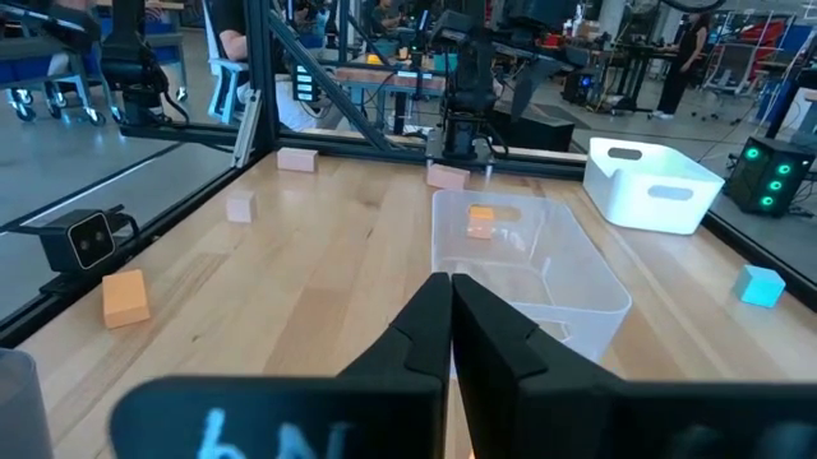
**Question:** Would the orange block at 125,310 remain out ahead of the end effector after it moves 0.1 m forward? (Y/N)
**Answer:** Y.

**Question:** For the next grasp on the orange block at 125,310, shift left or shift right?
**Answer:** left

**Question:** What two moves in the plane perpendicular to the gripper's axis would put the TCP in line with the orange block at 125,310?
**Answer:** 0.239 m left and 0.123 m down.

